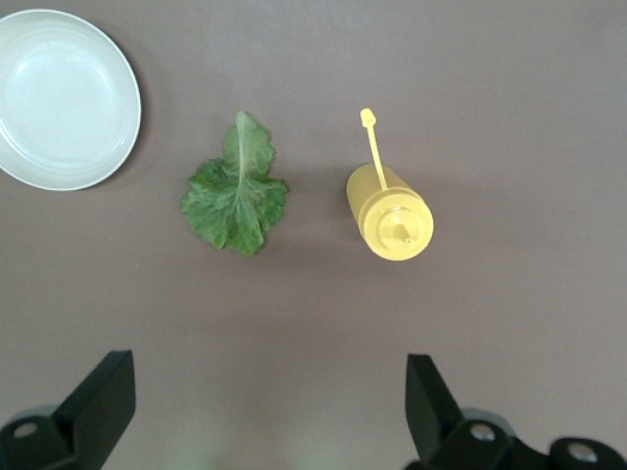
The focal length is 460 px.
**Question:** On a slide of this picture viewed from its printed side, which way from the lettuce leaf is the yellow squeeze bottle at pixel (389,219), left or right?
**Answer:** right

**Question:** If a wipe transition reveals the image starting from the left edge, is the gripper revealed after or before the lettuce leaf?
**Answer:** after

